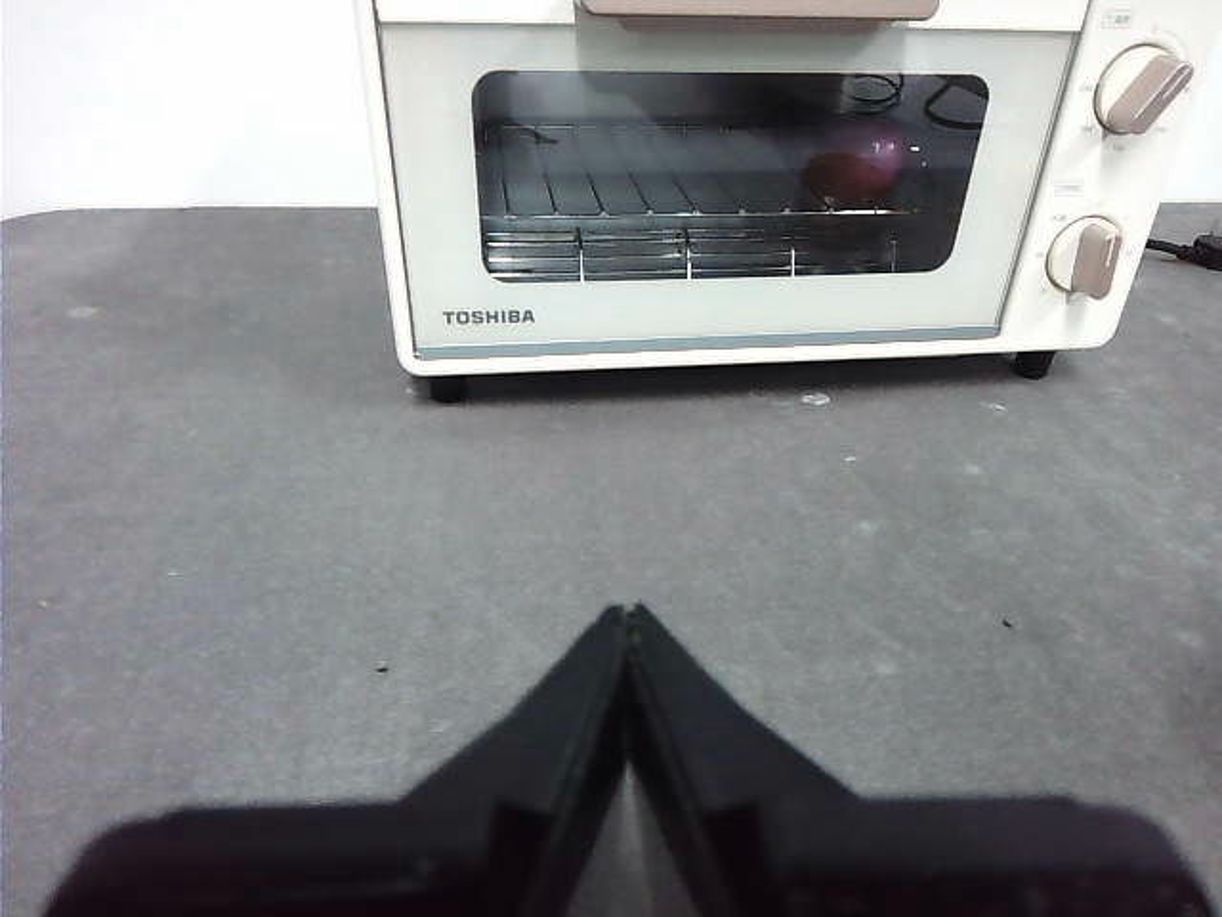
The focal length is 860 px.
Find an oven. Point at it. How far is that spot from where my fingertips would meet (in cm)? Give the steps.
Where the fingertips would meet: at (632, 667), depth ~ 12.3 cm
Oven: at (743, 316), depth ~ 41.8 cm
Ahead = object depth - fingertip depth = 41.8 - 12.3 = 29.5 cm
Right of the fingertips ~ 5.6 cm
Down from the fingertips ~ -9.9 cm
Total distance = sqrt(ahead**2 + right**2 + down**2) = sqrt(29.5**2 + 5.6**2 + (-9.9)**2) = 31.6 cm
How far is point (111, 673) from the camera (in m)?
0.282
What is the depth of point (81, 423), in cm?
41.3
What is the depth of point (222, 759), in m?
0.256
